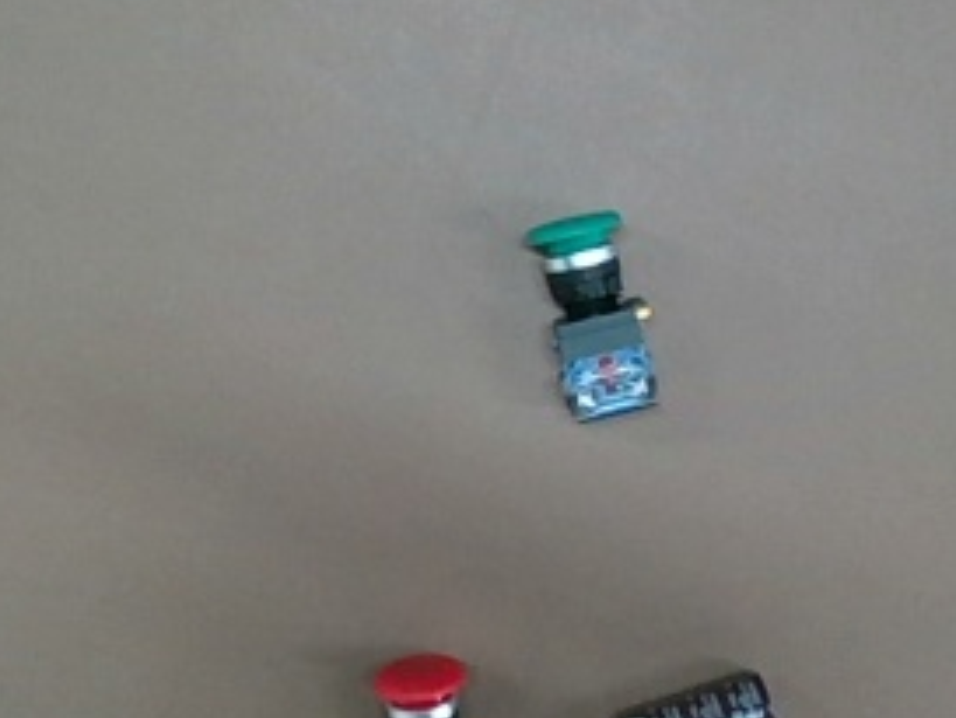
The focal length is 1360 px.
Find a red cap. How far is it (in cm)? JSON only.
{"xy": [428, 677], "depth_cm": 54.8}
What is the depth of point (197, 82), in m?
0.548
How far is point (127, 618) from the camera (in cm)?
57.1
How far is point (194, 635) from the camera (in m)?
0.571
